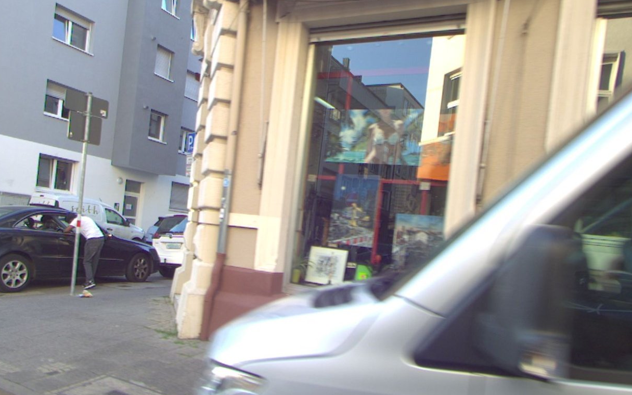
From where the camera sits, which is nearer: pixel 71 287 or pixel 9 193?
pixel 71 287

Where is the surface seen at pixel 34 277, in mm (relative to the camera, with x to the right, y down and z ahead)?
(-4866, 1336, 8417)

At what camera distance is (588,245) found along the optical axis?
4.11 ft

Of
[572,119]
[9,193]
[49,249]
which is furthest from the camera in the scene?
[9,193]

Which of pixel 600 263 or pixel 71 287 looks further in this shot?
pixel 71 287

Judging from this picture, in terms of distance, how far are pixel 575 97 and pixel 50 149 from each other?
2027 cm

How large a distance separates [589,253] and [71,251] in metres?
9.18

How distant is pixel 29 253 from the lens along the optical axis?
8.26 metres

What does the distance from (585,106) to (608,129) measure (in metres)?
0.28

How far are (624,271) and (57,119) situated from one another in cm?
2071

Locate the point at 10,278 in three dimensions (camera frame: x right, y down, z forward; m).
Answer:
(-5.05, 1.29, 8.02)

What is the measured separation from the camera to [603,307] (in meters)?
1.20

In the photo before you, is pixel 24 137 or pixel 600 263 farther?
pixel 24 137

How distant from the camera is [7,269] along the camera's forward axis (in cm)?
803

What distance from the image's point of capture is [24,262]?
817 cm

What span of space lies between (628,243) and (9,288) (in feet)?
29.5

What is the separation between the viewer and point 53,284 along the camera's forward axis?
31.7 feet

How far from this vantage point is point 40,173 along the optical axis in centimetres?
1861

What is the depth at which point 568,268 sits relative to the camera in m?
1.19

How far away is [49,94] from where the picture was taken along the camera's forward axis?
1879cm

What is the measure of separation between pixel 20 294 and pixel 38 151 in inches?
461

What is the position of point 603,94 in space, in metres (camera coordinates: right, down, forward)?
(0.70, -0.24, 1.35)

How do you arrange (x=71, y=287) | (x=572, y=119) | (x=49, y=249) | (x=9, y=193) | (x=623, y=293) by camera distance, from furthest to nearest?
1. (x=9, y=193)
2. (x=71, y=287)
3. (x=49, y=249)
4. (x=572, y=119)
5. (x=623, y=293)
